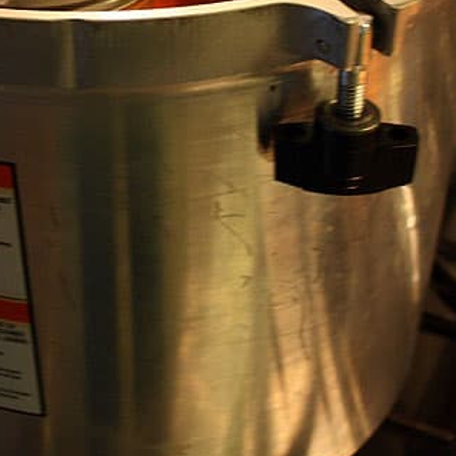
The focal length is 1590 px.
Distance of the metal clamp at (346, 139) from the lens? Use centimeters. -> Estimated at 41.9 cm.
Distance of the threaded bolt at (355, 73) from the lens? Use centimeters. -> Estimated at 42.1 cm.
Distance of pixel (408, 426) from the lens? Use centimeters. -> Estimated at 57.9 cm.
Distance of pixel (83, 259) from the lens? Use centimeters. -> Estimated at 46.1 cm.
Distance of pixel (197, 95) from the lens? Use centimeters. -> Estimated at 43.5 cm.
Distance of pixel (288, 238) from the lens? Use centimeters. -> Estimated at 46.7 cm.
